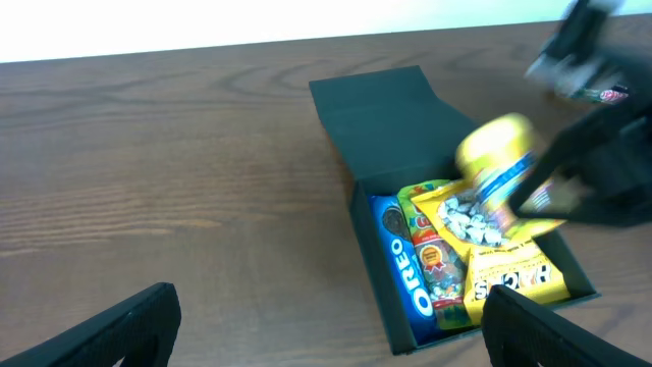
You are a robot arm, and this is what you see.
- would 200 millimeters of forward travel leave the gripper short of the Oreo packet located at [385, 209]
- yes
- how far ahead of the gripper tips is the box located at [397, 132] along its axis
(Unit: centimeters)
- 37.3 centimeters or so.
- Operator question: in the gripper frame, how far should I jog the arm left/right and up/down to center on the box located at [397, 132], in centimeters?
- Aligning the claw with the box located at [397, 132] in the gripper frame takes 9.6 centimeters to the right and 6.5 centimeters down.
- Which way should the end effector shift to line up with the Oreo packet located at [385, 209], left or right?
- I'm going with right.
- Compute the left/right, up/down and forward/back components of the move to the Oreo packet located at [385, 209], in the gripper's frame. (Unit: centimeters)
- It's 6.8 centimeters to the right, 12.8 centimeters down and 26.9 centimeters forward in the gripper's frame.
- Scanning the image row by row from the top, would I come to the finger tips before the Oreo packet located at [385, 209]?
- No.
